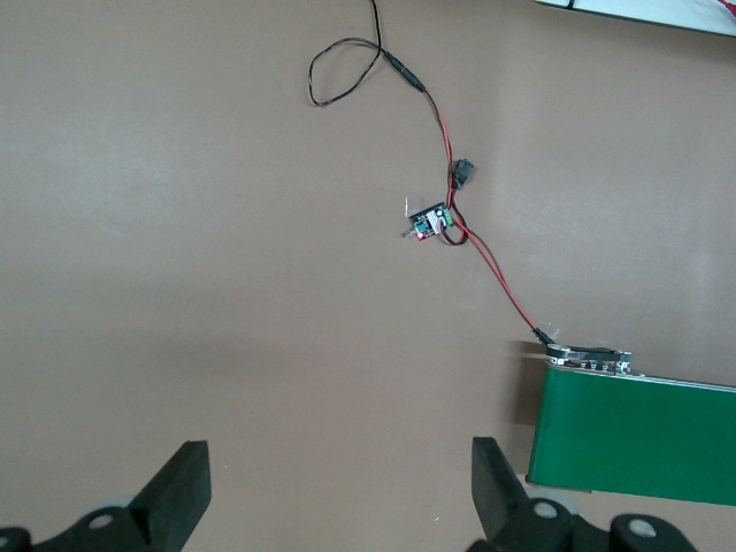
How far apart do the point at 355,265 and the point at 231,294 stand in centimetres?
17.1

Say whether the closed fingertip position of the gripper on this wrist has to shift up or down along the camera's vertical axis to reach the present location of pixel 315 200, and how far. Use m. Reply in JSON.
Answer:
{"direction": "up", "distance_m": 0.168}

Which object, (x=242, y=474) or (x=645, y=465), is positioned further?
(x=242, y=474)

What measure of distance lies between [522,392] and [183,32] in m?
0.653

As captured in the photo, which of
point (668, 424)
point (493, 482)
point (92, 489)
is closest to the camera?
point (493, 482)

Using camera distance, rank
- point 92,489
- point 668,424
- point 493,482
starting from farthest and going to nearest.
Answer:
point 92,489 → point 668,424 → point 493,482

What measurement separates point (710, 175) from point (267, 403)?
0.676 metres

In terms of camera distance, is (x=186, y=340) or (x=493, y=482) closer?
(x=493, y=482)

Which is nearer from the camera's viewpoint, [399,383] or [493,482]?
[493,482]

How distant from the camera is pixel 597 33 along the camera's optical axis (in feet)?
1.894

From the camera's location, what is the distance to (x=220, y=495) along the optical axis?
24.30 inches

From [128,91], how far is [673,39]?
28.05 inches

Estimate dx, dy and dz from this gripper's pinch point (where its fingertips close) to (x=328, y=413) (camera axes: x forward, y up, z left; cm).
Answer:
(44.8, -12.0, 4.9)

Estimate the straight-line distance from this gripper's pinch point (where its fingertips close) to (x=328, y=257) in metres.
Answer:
0.442

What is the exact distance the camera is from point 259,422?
0.610 meters

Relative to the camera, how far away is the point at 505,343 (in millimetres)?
611

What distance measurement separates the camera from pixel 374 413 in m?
0.614

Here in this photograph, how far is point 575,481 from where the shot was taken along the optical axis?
0.557m

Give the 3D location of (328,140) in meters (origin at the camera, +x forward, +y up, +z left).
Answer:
(0.580, 0.183, 0.057)

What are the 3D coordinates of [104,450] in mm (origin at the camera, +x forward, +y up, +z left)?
(607, -232, 368)

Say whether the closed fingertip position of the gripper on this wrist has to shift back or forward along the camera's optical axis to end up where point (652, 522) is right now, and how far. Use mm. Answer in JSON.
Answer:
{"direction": "back", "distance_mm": 68}

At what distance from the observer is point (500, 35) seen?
0.574m

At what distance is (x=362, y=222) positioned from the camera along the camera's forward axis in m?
0.591

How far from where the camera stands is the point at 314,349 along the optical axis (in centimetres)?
60.4

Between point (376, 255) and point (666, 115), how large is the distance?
43.0 cm

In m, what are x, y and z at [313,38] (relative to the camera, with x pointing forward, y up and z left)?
(0.567, 0.311, 0.075)

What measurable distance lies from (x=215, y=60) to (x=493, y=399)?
1.910 feet
